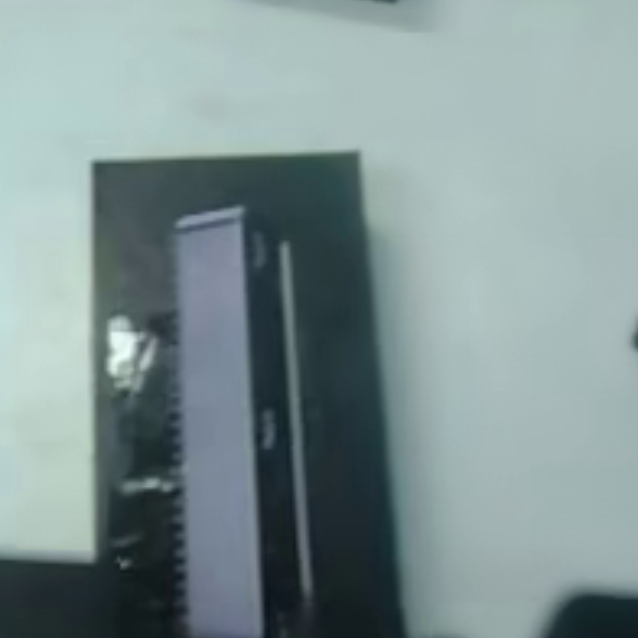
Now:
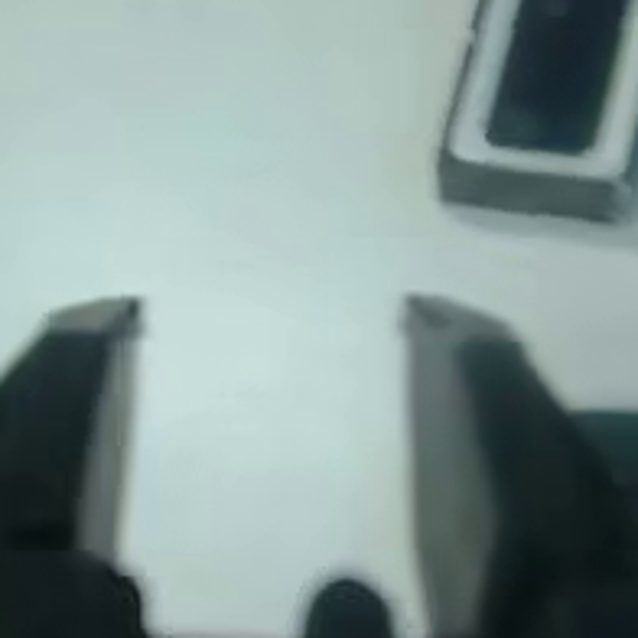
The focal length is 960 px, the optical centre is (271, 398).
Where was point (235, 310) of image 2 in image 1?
out of view
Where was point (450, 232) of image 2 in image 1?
out of view
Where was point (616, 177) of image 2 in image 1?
out of view
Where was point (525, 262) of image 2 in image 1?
[292, 35]
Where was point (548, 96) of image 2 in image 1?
out of view
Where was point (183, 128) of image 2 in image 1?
out of view
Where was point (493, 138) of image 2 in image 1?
out of view
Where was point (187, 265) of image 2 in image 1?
out of view
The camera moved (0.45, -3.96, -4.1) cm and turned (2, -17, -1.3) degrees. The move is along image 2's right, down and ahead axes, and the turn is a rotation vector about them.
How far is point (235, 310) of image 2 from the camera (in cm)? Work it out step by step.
Match in image 1: out of view, so can't triangulate
Depth by eye ≈ 27.5 cm
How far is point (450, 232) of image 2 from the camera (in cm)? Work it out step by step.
Match in image 1: out of view, so can't triangulate
Depth by eye ≈ 26.5 cm
